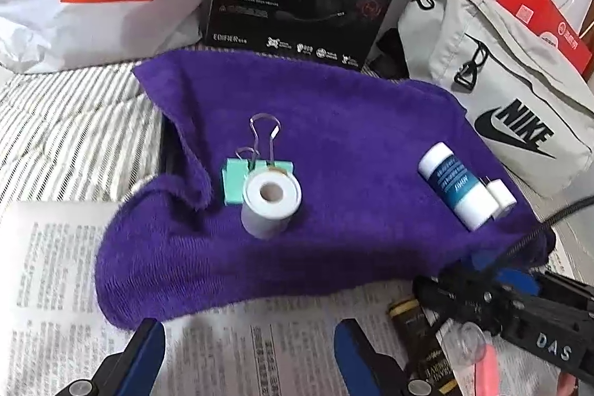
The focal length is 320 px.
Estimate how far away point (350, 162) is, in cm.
24.2
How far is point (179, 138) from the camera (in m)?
0.183
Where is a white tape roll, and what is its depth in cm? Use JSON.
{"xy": [270, 190], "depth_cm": 16.6}
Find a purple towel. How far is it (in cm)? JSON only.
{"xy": [177, 252], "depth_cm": 13.1}
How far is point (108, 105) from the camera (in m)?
0.241
